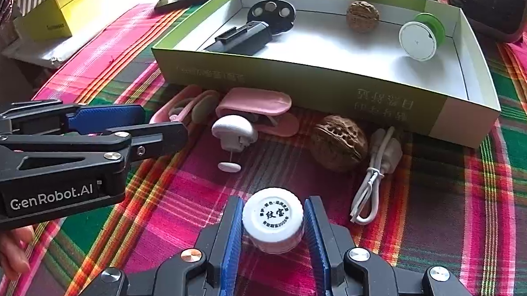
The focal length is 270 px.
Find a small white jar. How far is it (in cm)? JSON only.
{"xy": [272, 223], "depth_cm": 11.1}
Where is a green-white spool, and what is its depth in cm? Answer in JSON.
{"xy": [422, 37], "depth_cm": 17.9}
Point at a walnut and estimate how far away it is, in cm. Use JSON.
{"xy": [362, 16], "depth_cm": 21.3}
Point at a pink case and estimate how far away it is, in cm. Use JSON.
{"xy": [258, 105], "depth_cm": 15.0}
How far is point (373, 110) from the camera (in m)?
0.151
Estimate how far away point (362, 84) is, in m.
0.140
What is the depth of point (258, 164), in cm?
15.4
